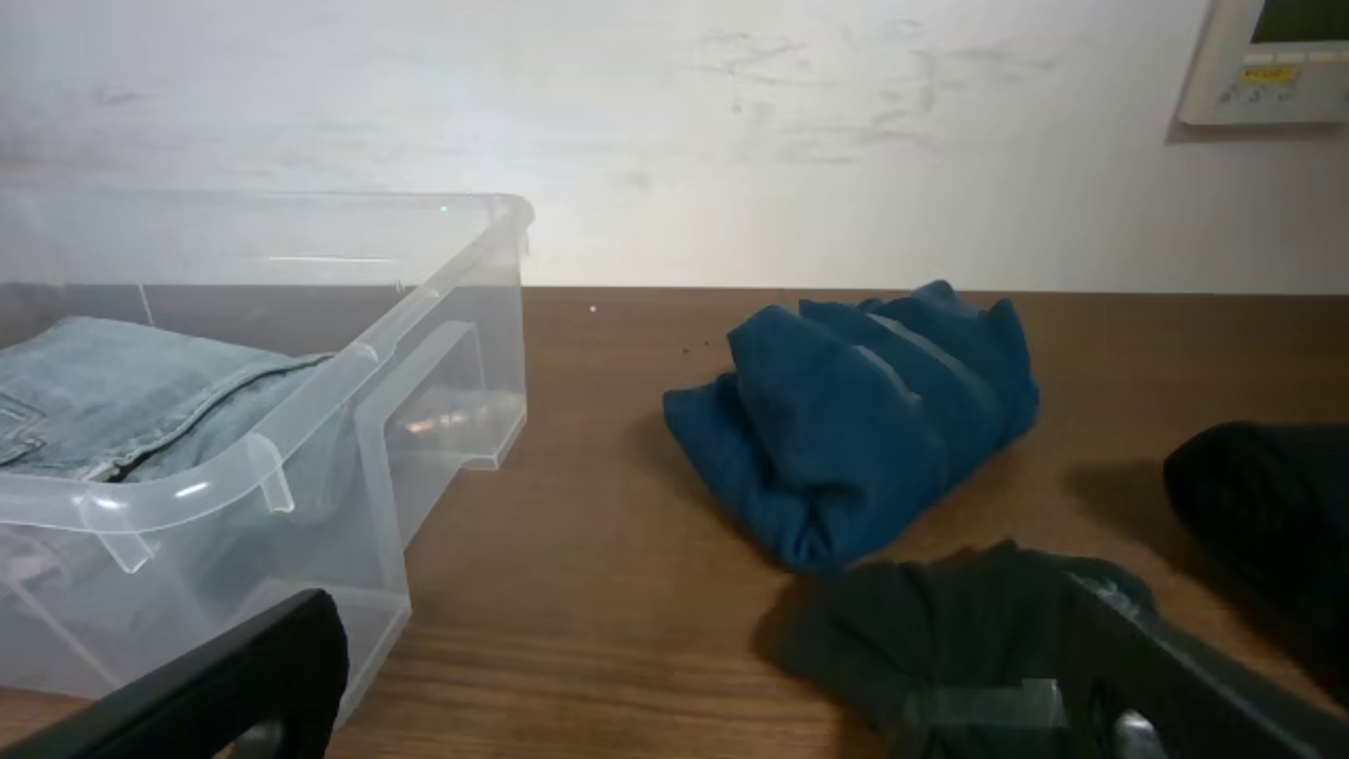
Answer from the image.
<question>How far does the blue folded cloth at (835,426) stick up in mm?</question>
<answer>The blue folded cloth at (835,426) rises 105 millimeters from the work surface.</answer>
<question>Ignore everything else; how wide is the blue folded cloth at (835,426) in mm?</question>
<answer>Measured across, the blue folded cloth at (835,426) comes to 114 millimeters.</answer>
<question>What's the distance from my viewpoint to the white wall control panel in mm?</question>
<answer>From the lens, the white wall control panel is about 484 millimeters away.</answer>
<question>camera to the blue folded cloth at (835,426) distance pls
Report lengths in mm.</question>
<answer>The blue folded cloth at (835,426) has a depth from the camera of 292 millimeters.</answer>
